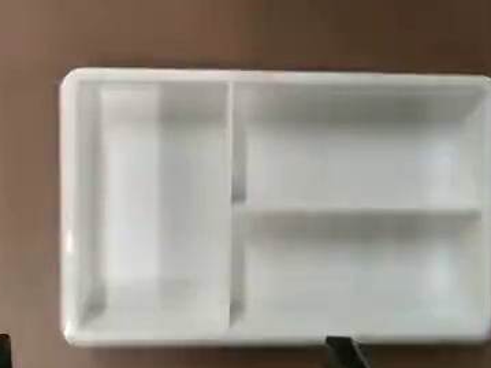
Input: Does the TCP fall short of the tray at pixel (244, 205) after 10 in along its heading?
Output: Nope.
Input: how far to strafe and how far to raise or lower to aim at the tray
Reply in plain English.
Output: 1.2 in to the right and 0.4 in up, then it's aligned.
